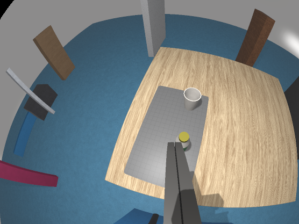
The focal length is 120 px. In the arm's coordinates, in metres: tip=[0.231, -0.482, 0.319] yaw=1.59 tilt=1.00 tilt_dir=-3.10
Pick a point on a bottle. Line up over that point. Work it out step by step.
Bottle: pixel (183, 140)
Spot straight below the gripper: (171, 168)
Gap right in the image ≈ 0.035 m
Gap up in the image ≈ 0.069 m
Image right, in the arm's axes = (cos(yaw), sin(yaw)) = (cos(1.59), sin(1.59)) = (-0.019, 1.000)
Image up, in the arm's axes = (-sin(yaw), cos(yaw)) = (-1.000, -0.019)
Move = gap right · image right + gap up · image up = 0.035 · (-0.019, 1.000) + 0.069 · (-1.000, -0.019) = (-0.070, 0.034) m
New position = tip + move = (0.231, -0.482) + (-0.070, 0.034) = (0.161, -0.448) m
Distance to move = √((-0.070)² + 0.034²) = 0.078 m
Lined up before moving (within 0.02 m)? 0.078 ≥ 0.02, so no
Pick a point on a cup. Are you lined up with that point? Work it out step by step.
Cup: pixel (191, 96)
Spot straight below the gripper: (171, 168)
Gap right in the image ≈ 0.095 m
Gap up in the image ≈ 0.289 m
Image right, in the arm's axes = (cos(yaw), sin(yaw)) = (cos(1.59), sin(1.59)) = (-0.019, 1.000)
Image up, in the arm's axes = (-sin(yaw), cos(yaw)) = (-1.000, -0.019)
Move = gap right · image right + gap up · image up = 0.095 · (-0.019, 1.000) + 0.289 · (-1.000, -0.019) = (-0.291, 0.090) m
New position = tip + move = (0.231, -0.482) + (-0.291, 0.090) = (-0.060, -0.392) m
Distance to move = √((-0.291)² + 0.090²) = 0.305 m
Lined up (within 0.02 m)? 0.305 ≥ 0.02, so no
